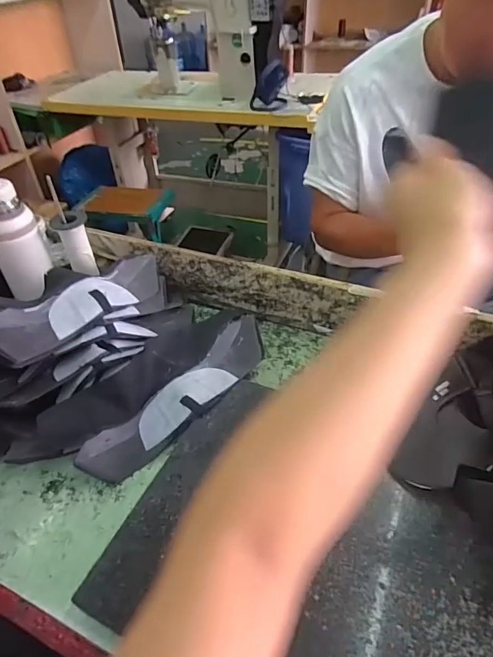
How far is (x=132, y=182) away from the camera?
2.302 m

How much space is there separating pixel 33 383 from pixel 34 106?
198.6 cm

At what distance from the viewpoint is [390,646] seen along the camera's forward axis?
0.363m

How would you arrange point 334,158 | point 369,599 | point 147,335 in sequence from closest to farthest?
1. point 369,599
2. point 147,335
3. point 334,158

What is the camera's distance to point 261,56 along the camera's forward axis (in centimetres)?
160.0

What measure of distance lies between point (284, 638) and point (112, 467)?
366mm

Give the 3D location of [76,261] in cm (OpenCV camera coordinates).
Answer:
(-29.2, -11.2, 73.1)

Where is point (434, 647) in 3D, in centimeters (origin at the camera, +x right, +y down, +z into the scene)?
(16.4, 27.8, 36.3)

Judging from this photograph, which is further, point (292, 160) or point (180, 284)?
point (292, 160)

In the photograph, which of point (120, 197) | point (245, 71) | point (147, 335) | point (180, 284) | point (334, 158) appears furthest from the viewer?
point (120, 197)

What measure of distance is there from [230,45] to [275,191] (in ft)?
1.738

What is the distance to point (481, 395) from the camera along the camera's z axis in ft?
1.825

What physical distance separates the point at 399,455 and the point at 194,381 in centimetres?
27.4

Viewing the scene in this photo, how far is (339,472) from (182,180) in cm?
246.8

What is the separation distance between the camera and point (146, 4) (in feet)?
5.353

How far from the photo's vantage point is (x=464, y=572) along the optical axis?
0.408 metres

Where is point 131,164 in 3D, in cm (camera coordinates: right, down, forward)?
(-59.1, -83.3, 224.9)

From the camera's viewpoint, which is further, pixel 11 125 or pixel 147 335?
pixel 11 125

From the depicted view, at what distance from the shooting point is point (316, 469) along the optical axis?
0.753 ft

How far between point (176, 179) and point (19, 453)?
2.226 m

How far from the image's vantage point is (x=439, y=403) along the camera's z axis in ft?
1.802

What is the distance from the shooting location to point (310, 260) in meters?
1.189
